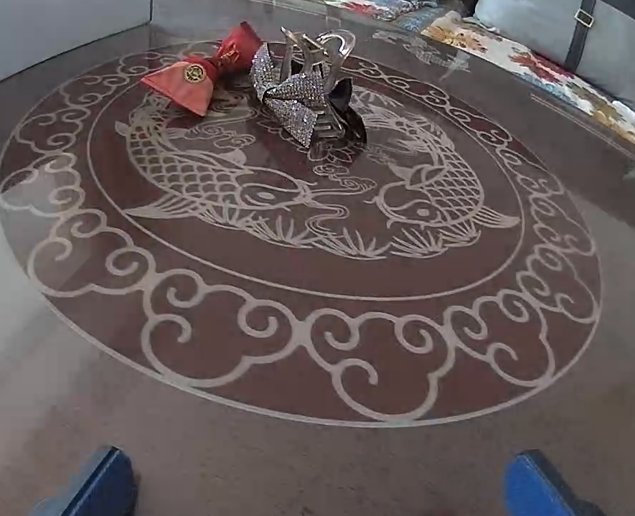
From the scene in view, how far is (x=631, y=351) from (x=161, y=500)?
0.216 metres

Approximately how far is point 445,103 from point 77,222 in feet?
0.917

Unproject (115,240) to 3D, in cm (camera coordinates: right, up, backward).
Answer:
(-8.1, 0.9, -16.5)

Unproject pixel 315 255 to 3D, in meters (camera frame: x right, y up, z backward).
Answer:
(-0.001, 0.001, -0.178)

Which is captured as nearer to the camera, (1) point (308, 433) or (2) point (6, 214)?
(1) point (308, 433)

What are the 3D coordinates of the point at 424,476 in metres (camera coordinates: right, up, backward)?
(0.033, -0.066, -0.120)

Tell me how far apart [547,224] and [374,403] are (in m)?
0.168

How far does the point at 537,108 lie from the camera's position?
0.395 meters

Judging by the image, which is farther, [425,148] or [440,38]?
[440,38]

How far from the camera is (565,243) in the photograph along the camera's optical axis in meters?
0.227

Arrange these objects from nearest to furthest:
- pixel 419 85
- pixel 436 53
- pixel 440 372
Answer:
1. pixel 440 372
2. pixel 419 85
3. pixel 436 53

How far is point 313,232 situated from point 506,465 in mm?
119

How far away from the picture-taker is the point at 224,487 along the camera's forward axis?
10.8 centimetres

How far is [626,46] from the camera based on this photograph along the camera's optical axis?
86.9 cm

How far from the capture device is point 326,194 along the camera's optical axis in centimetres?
20.8

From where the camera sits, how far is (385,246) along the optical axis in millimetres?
190

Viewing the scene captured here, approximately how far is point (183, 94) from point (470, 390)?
0.700 feet

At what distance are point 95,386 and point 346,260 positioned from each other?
4.18 inches

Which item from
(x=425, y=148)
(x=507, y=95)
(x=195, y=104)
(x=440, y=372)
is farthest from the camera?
(x=507, y=95)

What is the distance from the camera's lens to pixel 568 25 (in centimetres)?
90.1

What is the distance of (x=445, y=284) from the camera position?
181mm

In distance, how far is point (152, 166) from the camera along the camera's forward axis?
202 mm

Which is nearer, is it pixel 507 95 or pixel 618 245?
pixel 618 245
